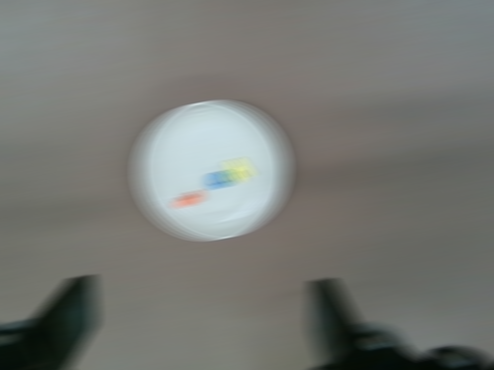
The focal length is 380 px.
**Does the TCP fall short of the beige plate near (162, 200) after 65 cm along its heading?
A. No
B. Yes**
A

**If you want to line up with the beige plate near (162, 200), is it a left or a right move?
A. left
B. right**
A

